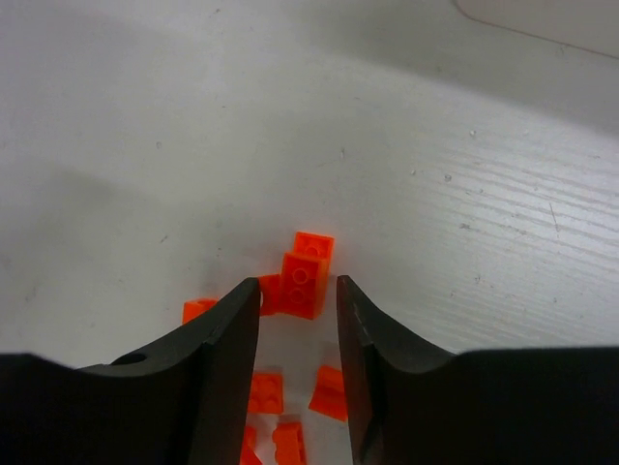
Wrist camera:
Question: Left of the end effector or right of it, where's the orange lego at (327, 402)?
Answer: right

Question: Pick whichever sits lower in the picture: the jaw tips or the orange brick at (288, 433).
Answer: the orange brick at (288, 433)

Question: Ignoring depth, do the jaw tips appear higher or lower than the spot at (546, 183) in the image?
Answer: lower

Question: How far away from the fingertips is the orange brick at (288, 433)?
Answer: approx. 0.063 meters

